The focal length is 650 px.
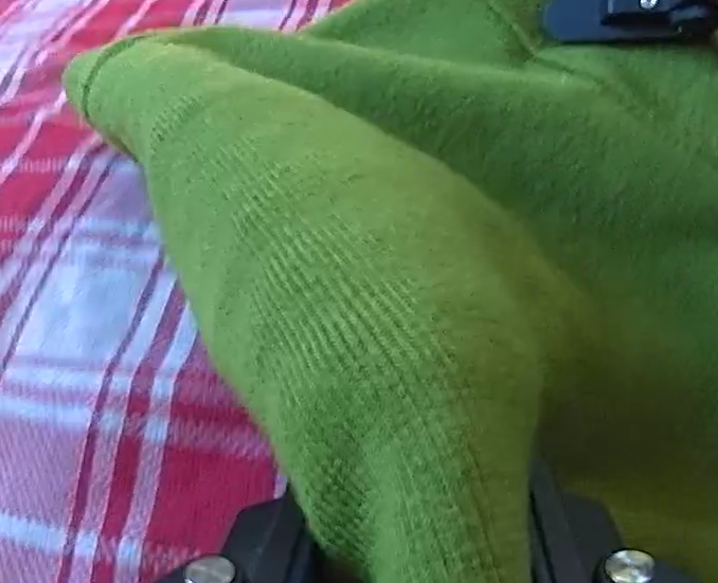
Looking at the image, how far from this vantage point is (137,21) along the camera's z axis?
0.371m

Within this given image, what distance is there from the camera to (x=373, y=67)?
179 mm

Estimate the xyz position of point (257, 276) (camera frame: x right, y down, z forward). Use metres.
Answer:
(-0.018, -0.003, 0.117)

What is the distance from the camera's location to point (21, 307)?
8.32 inches

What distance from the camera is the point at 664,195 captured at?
157 millimetres

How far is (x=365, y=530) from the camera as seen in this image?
0.090 meters

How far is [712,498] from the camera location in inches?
5.32

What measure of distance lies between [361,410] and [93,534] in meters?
0.109

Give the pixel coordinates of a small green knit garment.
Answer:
(440, 196)

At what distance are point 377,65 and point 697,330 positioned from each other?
0.376ft

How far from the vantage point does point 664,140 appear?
0.521 feet

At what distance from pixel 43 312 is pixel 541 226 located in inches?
6.56

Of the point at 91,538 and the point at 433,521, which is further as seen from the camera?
the point at 91,538

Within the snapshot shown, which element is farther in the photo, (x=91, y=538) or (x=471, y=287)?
(x=91, y=538)

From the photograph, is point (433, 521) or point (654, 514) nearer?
point (433, 521)

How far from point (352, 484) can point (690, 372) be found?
9.8 cm

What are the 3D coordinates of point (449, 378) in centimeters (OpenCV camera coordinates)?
(1.3, 1.3, 9.3)

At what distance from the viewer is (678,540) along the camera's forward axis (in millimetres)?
129
